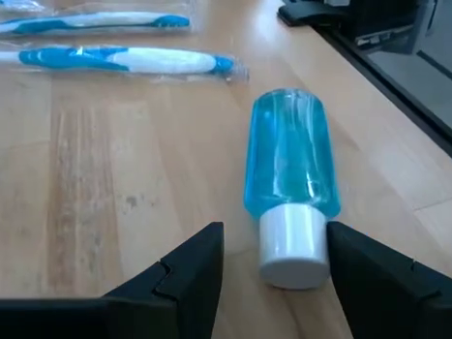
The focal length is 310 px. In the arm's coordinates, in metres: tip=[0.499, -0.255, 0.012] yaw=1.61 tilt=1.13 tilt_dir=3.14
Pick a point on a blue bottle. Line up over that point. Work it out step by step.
Blue bottle: at (290, 166)
Spot straight below the gripper: (273, 232)
Error right in the image ≈ 0.005 m
Error up in the image ≈ 0.020 m
Image right, in the arm's axes = (cos(yaw), sin(yaw)) = (cos(1.61), sin(1.61)) = (-0.039, 0.999)
Image up, in the arm's axes = (-sin(yaw), cos(yaw)) = (-0.999, -0.039)
Move = error right × image right + error up × image up = 0.005 × (-0.039, 0.999) + 0.020 × (-0.999, -0.039) = (-0.020, 0.004) m
Goal = tip + move = (0.499, -0.255) + (-0.020, 0.004) = (0.479, -0.251) m
Distance to move = √((-0.020)² + 0.004²) = 0.02040 m
Already lined up (within 0.02 m)? 0.02040 ≥ 0.02, so no
